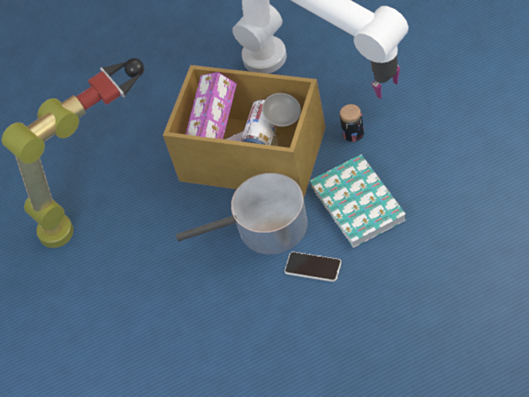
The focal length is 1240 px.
3D dist the box near column 212, row 106 to point column 226, row 131 (m): 0.25
the jar near column 351, row 122 depth value (m): 3.56
the phone near column 312, row 266 camera distance (m): 3.39
depth reading for point column 325, row 331 (m): 3.28
distance from the jar near column 351, row 122 to the phone near column 312, row 266 (m): 0.45
distance camera to the box near column 212, row 106 (m): 3.48
the bowl near column 281, row 109 depth value (m): 3.53
